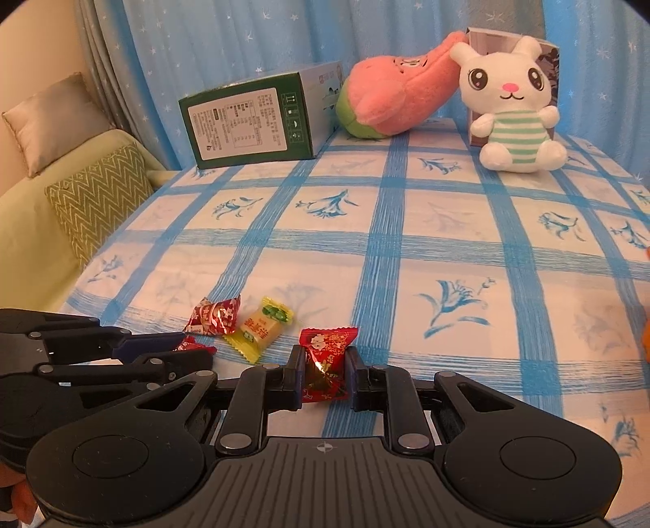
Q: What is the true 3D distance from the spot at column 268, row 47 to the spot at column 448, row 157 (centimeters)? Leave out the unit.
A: 59.8
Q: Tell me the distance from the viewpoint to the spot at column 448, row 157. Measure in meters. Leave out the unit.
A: 0.362
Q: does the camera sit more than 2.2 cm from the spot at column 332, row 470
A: Yes
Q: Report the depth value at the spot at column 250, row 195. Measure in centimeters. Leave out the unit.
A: 35.1
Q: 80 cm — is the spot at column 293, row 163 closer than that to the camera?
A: Yes
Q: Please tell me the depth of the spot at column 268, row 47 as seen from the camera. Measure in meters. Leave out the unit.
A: 0.613
